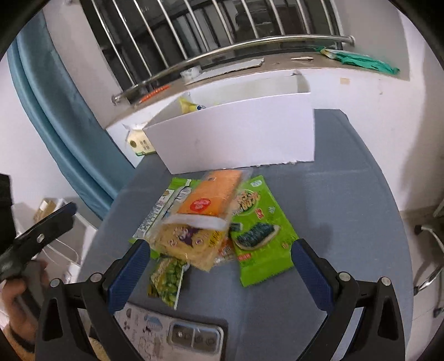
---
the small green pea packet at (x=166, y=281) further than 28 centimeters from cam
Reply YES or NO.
NO.

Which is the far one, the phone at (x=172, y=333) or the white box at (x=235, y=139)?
The white box.

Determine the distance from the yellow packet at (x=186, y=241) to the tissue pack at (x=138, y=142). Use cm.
37.8 centimeters.

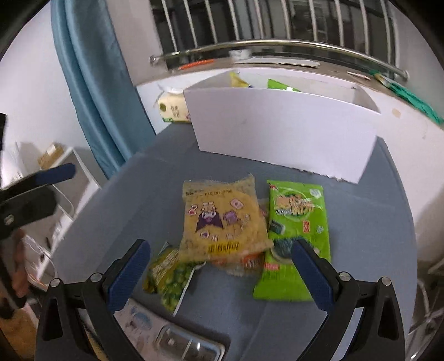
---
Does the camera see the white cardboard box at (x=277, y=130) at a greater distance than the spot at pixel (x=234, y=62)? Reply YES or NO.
NO.

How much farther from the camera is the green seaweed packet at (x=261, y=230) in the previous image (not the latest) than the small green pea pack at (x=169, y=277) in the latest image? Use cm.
5.8 centimeters.

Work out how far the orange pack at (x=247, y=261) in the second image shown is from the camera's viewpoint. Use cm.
15.0 centimeters.

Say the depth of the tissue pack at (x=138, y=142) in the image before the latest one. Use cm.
44.0 centimeters.

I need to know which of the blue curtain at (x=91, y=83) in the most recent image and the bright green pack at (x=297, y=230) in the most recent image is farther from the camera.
The blue curtain.

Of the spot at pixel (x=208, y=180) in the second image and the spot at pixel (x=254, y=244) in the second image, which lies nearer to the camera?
The spot at pixel (x=254, y=244) in the second image.

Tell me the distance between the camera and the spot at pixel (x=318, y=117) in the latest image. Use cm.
16.4 centimeters.

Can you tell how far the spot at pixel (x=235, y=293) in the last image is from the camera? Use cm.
14.2 centimeters.

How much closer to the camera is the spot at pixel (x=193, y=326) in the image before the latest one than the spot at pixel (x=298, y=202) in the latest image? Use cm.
4.3 centimeters.

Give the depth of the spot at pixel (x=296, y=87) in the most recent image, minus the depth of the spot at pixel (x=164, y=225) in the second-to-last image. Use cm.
10.1 centimeters.

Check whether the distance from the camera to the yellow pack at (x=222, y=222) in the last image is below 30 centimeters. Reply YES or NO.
YES.

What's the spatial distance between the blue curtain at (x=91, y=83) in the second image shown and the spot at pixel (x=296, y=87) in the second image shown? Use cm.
63.2 centimeters.

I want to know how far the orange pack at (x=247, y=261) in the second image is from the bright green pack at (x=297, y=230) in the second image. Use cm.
5.9 centimeters.

